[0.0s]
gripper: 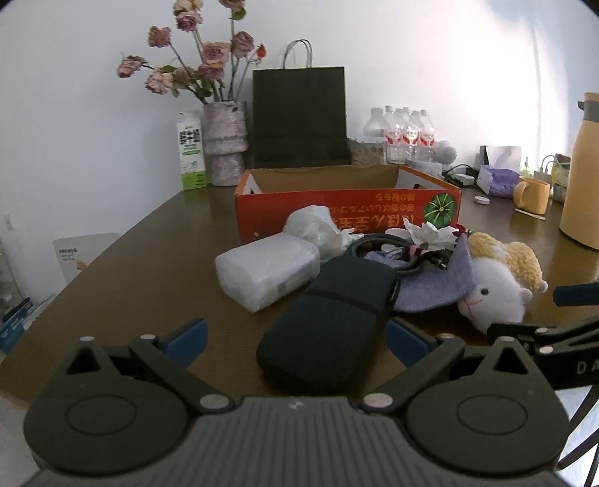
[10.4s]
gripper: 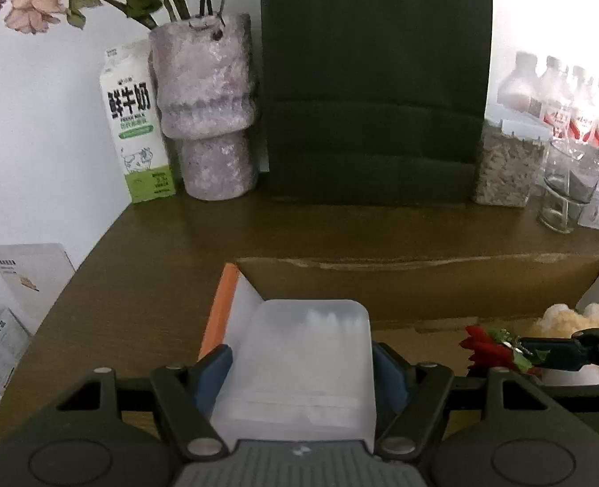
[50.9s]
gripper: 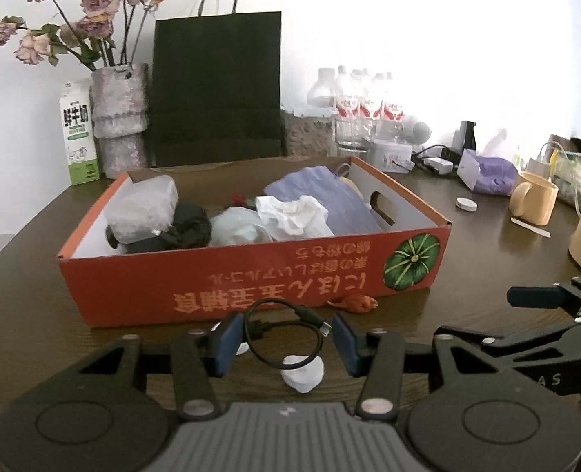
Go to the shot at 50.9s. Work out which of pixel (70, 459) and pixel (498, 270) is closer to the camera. pixel (70, 459)
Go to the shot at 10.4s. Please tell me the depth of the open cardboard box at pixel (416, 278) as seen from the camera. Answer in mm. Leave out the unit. 218
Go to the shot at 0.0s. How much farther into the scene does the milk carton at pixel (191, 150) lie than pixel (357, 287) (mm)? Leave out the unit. 501
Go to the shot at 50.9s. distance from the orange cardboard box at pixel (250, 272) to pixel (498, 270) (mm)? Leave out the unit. 305
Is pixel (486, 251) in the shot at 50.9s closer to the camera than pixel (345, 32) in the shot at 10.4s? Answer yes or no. no
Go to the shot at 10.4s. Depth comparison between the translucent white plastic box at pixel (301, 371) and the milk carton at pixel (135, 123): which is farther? milk carton
